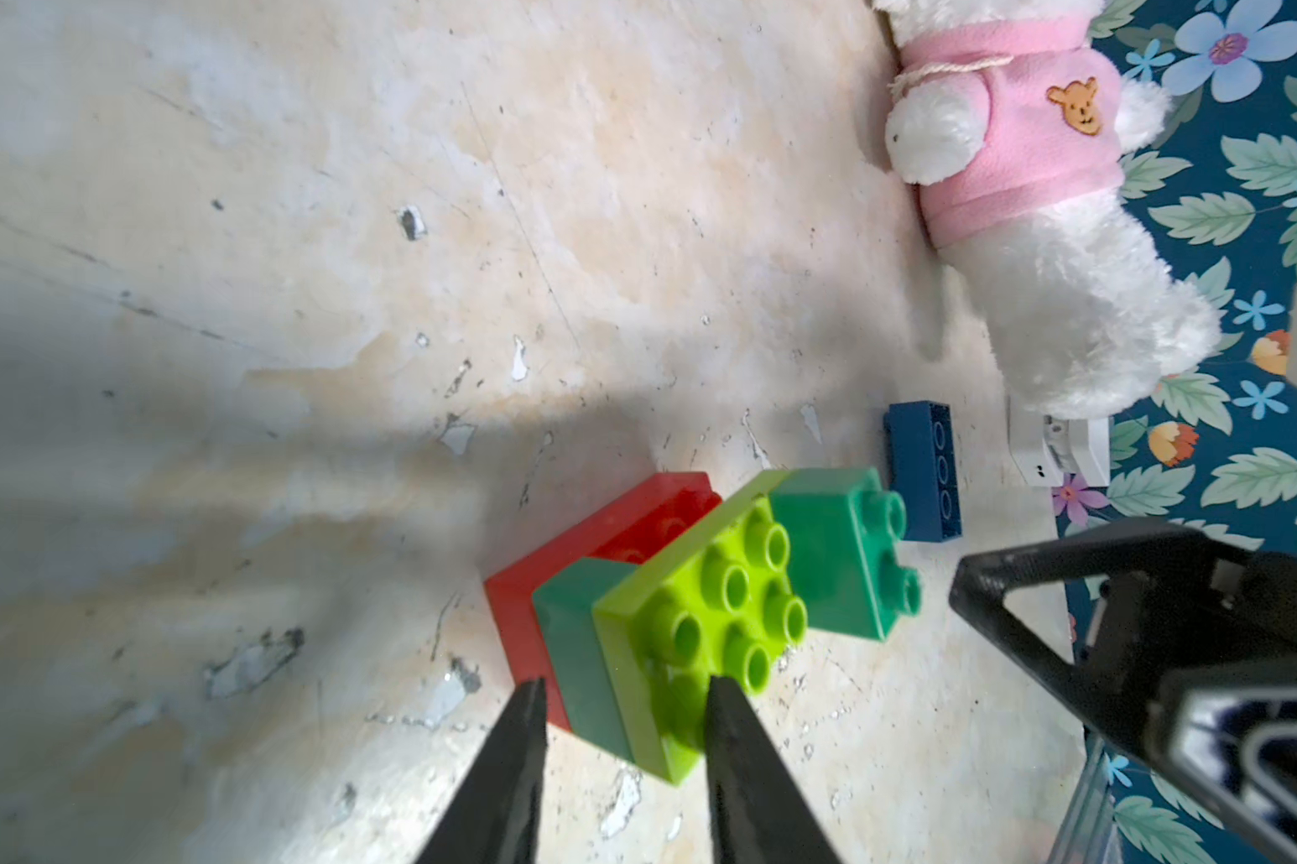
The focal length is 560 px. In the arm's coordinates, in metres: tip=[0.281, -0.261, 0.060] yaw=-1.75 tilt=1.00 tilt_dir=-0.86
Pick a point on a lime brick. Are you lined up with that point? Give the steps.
Lime brick: at (694, 608)
Going straight down, the gripper lands at: (634, 704)
Offset right in the image ≈ 0.010 m
Offset up in the image ≈ 0.014 m
Image right, in the arm's axes = (cos(yaw), sin(yaw)) = (cos(-1.75), sin(-1.75)) = (-0.178, -0.984)
Image up, in the arm's axes = (-sin(yaw), cos(yaw)) = (0.984, -0.178)
Move = offset right · image right + offset up · image up = 0.010 · (-0.178, -0.984) + 0.014 · (0.984, -0.178) = (0.012, -0.012) m
Target = tip + move = (0.281, -0.261) + (0.012, -0.012) = (0.293, -0.273) m
Length of the move = √(0.012² + (-0.012)²) = 0.017 m
Lined up (within 0.02 m)? 0.017 < 0.02, so yes
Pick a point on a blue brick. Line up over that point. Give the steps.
Blue brick: at (924, 472)
Going straight down, the gripper lands at: (634, 704)
Offset right in the image ≈ 0.224 m
Offset up in the image ≈ 0.053 m
Image right, in the arm's axes = (cos(yaw), sin(yaw)) = (cos(-1.75), sin(-1.75)) = (-0.178, -0.984)
Image up, in the arm's axes = (-sin(yaw), cos(yaw)) = (0.984, -0.178)
Move = offset right · image right + offset up · image up = 0.224 · (-0.178, -0.984) + 0.053 · (0.984, -0.178) = (0.012, -0.230) m
Target = tip + move = (0.281, -0.261) + (0.012, -0.230) = (0.293, -0.491) m
Length of the move = √(0.012² + (-0.230)²) = 0.230 m
Already lined up (within 0.02 m)? 0.230 ≥ 0.02, so no
